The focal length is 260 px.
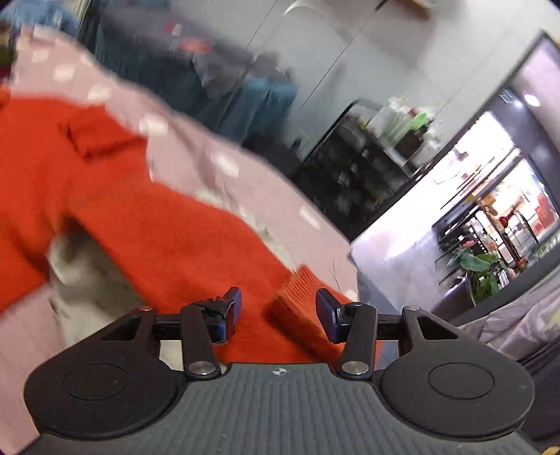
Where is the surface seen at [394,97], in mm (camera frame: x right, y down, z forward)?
(549, -651, 1082)

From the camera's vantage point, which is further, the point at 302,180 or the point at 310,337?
the point at 302,180

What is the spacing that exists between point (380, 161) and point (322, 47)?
2.741 feet

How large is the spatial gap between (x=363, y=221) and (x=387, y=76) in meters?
0.770

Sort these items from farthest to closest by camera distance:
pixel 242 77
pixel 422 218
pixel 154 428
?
pixel 422 218 → pixel 242 77 → pixel 154 428

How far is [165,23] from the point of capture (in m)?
1.070

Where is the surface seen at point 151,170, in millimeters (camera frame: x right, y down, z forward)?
(-206, -93, 367)

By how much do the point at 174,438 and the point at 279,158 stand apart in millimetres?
1176

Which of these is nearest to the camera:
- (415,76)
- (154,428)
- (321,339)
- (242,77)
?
(154,428)

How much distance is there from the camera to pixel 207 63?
0.781m

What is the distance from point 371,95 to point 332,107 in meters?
0.226

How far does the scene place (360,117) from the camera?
0.843 m

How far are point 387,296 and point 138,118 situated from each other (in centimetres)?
190.6

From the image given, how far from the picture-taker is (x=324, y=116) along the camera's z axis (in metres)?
1.311

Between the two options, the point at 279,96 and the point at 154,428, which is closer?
the point at 154,428

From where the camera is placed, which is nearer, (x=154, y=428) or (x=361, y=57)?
(x=154, y=428)

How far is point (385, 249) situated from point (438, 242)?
5.168 ft

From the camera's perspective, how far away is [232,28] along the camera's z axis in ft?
4.379

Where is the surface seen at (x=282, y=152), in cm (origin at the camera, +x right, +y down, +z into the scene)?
(0.1, -36.7, 121.0)

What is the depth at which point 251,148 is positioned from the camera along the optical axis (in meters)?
1.097

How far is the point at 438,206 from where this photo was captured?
3394mm

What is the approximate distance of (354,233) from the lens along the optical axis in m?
0.964

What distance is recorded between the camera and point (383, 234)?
2412 mm
